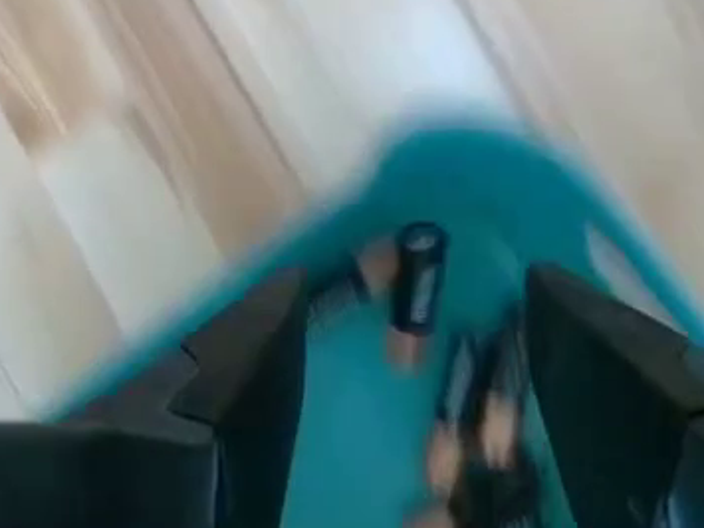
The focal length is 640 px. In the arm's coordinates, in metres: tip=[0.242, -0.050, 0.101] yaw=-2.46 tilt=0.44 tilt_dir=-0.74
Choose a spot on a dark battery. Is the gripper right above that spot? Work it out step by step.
Dark battery: at (413, 278)
Spot straight below the gripper: (403, 266)
Gap right in the picture ≈ 0.003 m
Gap up in the picture ≈ -0.004 m
Picture right, in the arm's axes = (cos(yaw), sin(yaw)) = (cos(-2.46), sin(-2.46)) = (-0.777, -0.630)
Picture up, in the arm's axes = (-sin(yaw), cos(yaw)) = (0.630, -0.777)
Move = gap right × picture right + gap up × picture up = 0.003 × (-0.777, -0.630) + (-0.004) × (0.630, -0.777) = (-0.005, 0.001) m
Goal = tip + move = (0.242, -0.050) + (-0.005, 0.001) = (0.237, -0.049) m
Length of the move = √((-0.005)² + 0.001²) = 0.005 m
Lined up (within 0.02 m)? 0.005 < 0.02, so yes
